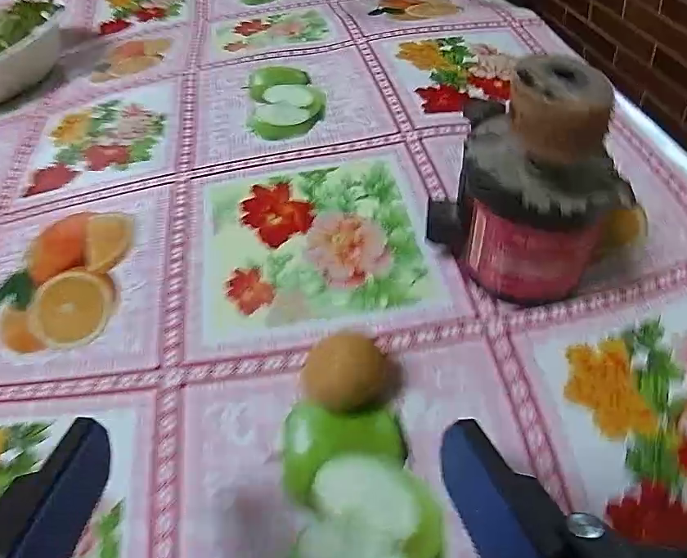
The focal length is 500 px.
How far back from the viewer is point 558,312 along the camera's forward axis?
0.622 ft

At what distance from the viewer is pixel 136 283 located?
21.1 cm

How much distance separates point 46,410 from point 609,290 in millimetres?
236

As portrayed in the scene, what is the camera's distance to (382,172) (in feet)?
0.813

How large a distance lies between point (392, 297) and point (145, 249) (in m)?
0.117

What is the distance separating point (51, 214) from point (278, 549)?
21.8 centimetres

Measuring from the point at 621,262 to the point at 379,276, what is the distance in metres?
0.111

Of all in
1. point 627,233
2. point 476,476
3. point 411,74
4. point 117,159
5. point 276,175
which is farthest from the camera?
point 411,74

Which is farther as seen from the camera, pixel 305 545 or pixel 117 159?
pixel 117 159

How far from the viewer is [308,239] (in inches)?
8.78

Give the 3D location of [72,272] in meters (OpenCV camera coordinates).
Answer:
(-0.130, -0.003, 0.217)

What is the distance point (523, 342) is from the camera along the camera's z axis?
182mm

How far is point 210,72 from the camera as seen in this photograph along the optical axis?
1.073ft

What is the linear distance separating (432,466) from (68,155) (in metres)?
0.281

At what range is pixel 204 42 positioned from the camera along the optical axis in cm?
37.4

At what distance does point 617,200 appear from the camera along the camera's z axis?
0.509 feet

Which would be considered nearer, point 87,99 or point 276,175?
point 276,175

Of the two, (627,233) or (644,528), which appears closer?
(644,528)

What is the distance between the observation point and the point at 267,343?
0.189 m

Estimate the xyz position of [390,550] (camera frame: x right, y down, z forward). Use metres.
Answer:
(0.016, 0.079, 0.133)

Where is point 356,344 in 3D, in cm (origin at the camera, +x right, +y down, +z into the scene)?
(0.4, 2.1, 16.3)

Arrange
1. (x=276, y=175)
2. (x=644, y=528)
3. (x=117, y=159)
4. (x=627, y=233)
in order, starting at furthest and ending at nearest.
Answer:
1. (x=117, y=159)
2. (x=276, y=175)
3. (x=627, y=233)
4. (x=644, y=528)

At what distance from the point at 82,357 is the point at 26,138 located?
21.6 cm
